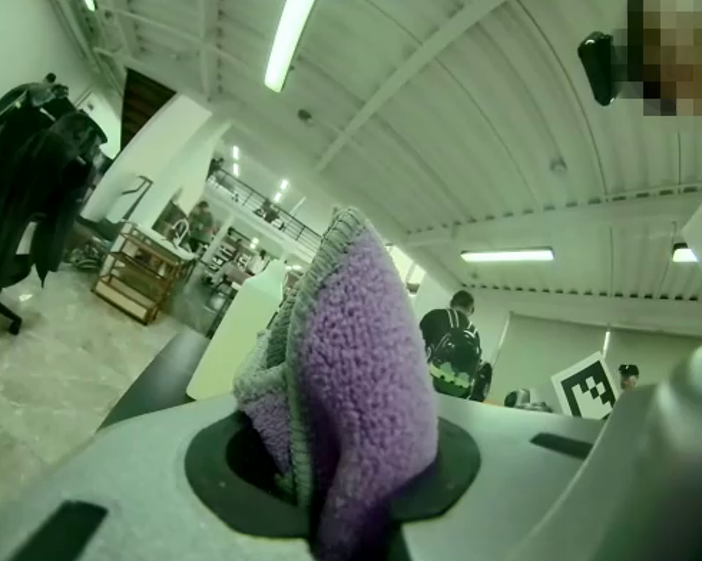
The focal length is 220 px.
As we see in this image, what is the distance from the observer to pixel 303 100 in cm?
204.8

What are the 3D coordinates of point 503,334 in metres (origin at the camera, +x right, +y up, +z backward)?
(2.886, -1.017, -3.701)

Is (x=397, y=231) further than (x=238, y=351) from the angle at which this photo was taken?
Yes

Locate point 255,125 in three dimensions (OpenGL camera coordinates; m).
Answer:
(-1.295, 2.213, -2.465)

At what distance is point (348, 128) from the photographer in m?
2.03

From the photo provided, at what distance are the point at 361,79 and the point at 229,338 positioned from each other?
7.738ft

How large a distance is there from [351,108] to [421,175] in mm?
1128

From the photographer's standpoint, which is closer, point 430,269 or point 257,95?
point 257,95

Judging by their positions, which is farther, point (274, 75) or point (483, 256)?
point (483, 256)

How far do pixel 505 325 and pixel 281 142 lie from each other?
4919 millimetres

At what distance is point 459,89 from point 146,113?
181.77 inches

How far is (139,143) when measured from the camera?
186.9 cm

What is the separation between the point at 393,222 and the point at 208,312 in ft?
10.54

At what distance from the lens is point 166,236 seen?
2.43 meters

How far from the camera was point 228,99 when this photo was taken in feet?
7.29

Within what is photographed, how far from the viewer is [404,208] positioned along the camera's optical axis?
3.26 metres

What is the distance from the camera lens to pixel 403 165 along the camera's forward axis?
8.018 ft

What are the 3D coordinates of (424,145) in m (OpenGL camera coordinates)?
(0.805, 1.403, -2.025)

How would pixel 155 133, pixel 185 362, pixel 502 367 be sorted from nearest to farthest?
pixel 185 362 → pixel 155 133 → pixel 502 367

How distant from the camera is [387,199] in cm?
324.3

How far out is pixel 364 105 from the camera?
185.1 cm

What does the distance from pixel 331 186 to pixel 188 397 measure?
10.926 ft

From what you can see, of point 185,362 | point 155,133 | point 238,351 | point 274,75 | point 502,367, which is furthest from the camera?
point 502,367
